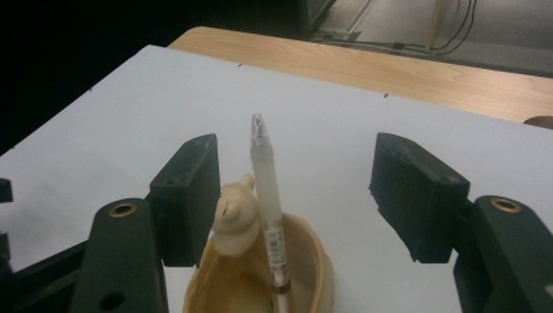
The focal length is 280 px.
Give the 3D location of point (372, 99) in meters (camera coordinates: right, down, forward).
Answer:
(0.104, -0.061, 0.306)

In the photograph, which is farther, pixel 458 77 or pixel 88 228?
pixel 458 77

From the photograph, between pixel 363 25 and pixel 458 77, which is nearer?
pixel 458 77

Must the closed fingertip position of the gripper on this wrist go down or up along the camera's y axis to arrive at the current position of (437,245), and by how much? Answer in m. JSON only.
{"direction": "down", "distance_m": 0.017}

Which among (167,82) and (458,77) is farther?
(167,82)

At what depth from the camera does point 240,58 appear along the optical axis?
440 millimetres

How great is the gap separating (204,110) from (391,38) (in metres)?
1.586

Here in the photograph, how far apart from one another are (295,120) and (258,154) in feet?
0.565

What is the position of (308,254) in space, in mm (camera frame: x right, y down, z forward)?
(19, 56, 162)

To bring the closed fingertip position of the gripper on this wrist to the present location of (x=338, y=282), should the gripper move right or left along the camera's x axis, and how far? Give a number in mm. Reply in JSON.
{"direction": "right", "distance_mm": 35}

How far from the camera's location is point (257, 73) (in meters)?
0.374

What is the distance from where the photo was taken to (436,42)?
1505 millimetres

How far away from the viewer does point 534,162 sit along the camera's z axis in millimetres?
229

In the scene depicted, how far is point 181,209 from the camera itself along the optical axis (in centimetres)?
7.2

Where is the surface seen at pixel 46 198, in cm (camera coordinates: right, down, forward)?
(-24.6, 4.6, 30.2)

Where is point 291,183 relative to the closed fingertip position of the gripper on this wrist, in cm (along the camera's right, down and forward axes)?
(0.5, 1.8, 14.6)

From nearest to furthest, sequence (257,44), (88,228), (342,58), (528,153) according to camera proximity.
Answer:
(528,153), (88,228), (342,58), (257,44)

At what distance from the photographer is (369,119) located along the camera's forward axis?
0.950 feet

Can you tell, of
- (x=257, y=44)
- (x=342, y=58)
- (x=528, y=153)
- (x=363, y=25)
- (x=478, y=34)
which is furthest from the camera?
(x=363, y=25)

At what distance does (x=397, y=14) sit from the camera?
69.00 inches

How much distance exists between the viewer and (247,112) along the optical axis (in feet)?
1.079

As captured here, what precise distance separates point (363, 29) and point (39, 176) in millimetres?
1789

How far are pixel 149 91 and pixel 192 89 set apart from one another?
0.220 feet

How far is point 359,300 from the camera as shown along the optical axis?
19.1 cm

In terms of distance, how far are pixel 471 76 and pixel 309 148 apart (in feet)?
0.720

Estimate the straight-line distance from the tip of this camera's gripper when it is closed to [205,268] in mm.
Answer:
78
